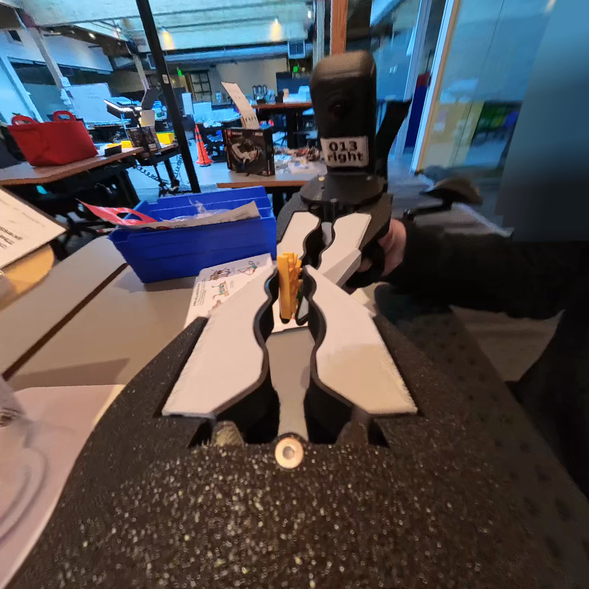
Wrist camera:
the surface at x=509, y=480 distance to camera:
0.19 meters
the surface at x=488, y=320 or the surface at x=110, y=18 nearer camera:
The surface at x=488, y=320
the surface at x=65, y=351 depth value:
0.35 meters
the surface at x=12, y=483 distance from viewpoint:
0.22 meters
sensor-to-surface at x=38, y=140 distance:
1.78 meters
